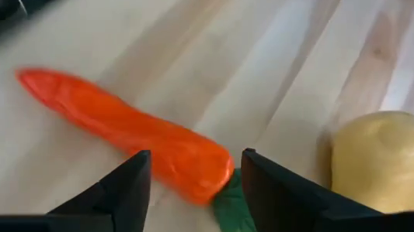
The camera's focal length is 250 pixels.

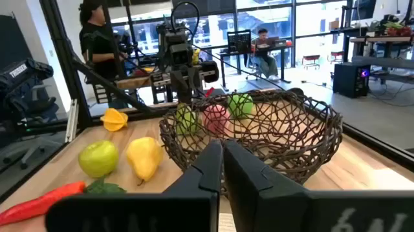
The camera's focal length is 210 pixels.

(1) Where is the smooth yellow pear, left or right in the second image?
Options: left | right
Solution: left
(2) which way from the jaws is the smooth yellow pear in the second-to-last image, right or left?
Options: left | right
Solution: right
